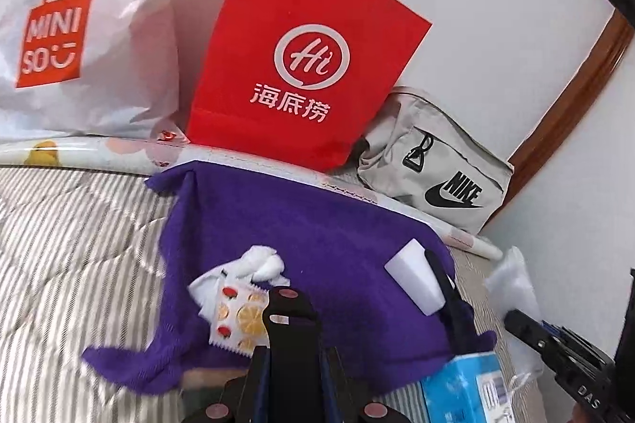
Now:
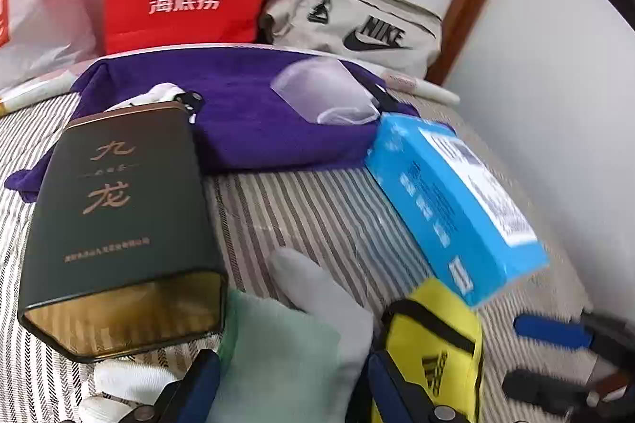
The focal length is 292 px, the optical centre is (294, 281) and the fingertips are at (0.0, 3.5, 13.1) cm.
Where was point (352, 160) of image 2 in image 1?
[417, 372]
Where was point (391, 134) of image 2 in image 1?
[455, 379]
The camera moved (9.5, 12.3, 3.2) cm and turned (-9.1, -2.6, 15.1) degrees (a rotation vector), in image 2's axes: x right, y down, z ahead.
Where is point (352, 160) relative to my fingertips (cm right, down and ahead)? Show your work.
In image 1: (417, 372)
Lens distortion: too large to triangulate
Depth ≈ 22.8 cm
Right of the camera ≈ 4.9 cm
Down from the camera ≈ -10.2 cm
From the fingertips = (right, down, depth) - fingertips = (4.9, -10.2, 22.8) - (0.0, 3.5, 13.1) = (4.9, -13.7, 9.7) cm
Between the fingers? no
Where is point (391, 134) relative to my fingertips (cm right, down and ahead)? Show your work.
In image 1: (455, 379)
Lens distortion: too large to triangulate
Depth ≈ 19.4 cm
Right of the camera ≈ 7.5 cm
Down from the camera ≈ -11.2 cm
From the fingertips = (right, down, depth) - fingertips = (7.5, -11.2, 19.4) - (0.0, 3.5, 13.1) = (7.5, -14.7, 6.3) cm
Between the fingers? no
